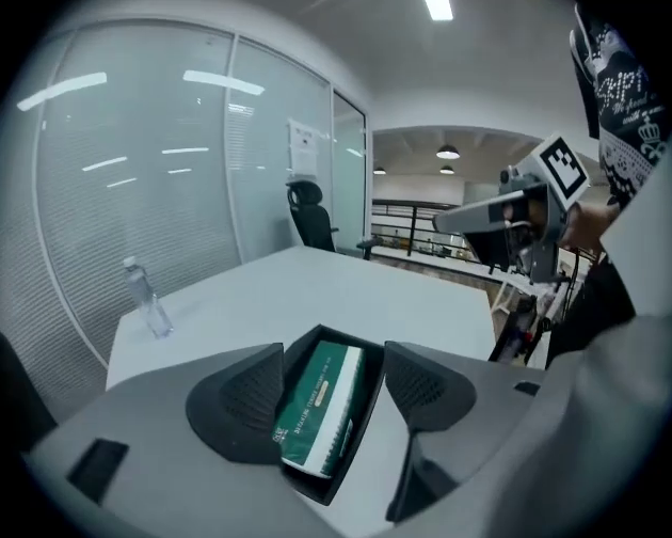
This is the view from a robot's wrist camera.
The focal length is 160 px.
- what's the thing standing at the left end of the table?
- it's a clear plastic bottle.
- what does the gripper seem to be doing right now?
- it looks like it's picking up or placing a green and white pack at a black tray or box.
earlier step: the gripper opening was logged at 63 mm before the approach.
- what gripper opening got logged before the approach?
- 63 mm
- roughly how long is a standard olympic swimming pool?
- an olympic swimming pool is 50 meters long.
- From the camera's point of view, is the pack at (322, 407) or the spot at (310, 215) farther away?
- the spot at (310, 215)
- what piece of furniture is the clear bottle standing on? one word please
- table
